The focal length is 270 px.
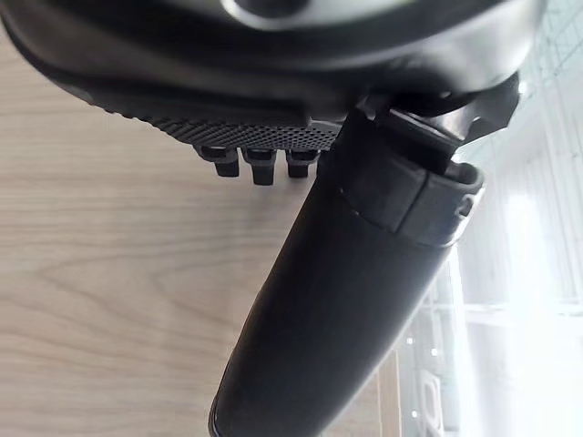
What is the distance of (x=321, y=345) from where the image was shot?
0.199 feet

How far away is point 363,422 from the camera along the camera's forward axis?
17.4 cm

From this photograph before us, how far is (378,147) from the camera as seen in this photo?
52mm

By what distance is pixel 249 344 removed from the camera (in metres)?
0.069

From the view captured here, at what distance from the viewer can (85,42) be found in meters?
0.040

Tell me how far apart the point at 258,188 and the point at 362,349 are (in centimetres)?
15.0

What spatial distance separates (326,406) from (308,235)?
0.138 ft

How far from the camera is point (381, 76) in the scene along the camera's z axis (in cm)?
4.4

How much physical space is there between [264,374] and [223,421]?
2.5 cm

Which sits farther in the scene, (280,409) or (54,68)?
(280,409)

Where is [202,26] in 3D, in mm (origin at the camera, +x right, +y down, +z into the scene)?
(-13, -28, 36)

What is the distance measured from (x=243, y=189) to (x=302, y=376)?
0.150 m

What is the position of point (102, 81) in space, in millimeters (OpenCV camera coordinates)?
(-34, -27, 47)

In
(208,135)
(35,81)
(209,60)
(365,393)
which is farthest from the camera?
(35,81)

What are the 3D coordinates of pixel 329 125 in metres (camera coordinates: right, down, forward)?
(0.007, -0.026, 0.065)

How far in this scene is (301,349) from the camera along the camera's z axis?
2.43 inches

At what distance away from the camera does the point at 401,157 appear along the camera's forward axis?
51 mm

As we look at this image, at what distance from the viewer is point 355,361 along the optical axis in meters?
0.062

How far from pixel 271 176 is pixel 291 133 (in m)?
0.077

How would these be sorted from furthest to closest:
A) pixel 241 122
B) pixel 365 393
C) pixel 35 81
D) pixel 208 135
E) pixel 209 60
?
pixel 35 81
pixel 365 393
pixel 208 135
pixel 241 122
pixel 209 60

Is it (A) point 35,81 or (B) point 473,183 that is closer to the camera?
(B) point 473,183

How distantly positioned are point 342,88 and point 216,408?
91 millimetres

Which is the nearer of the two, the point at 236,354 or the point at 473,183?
the point at 473,183
